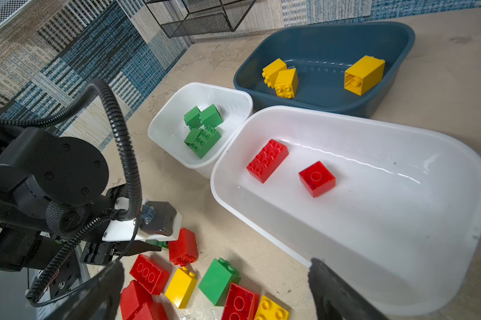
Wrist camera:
Robot gripper fingers open to 7 cm: is the long green brick @ <222, 275> too wide to fit between them?
a) Yes
b) No
b
Which horizontal direction does the long green brick @ <222, 275> take toward the yellow lego @ <364, 75> in this image, right or left?
a) right
b) left
a
On screen, must the long green brick @ <222, 275> move down or up to reach the yellow lego @ <364, 75>?
a) down
b) up
b
